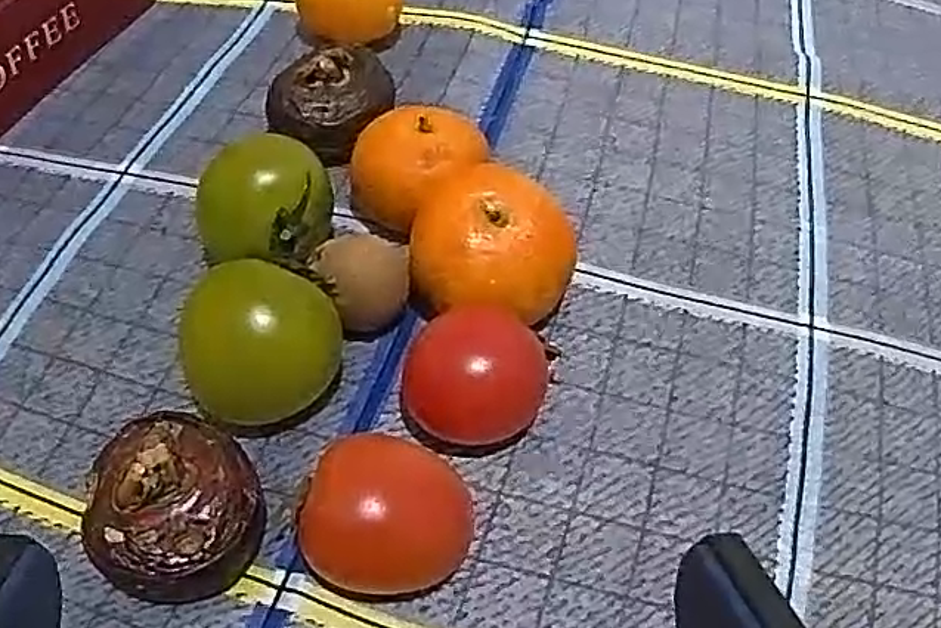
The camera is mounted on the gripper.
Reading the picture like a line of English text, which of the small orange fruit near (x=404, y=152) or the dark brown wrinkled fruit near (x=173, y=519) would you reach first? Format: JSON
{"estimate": "the dark brown wrinkled fruit"}
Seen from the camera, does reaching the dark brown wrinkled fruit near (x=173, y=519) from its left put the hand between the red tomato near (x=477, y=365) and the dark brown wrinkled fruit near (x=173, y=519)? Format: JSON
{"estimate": "no"}
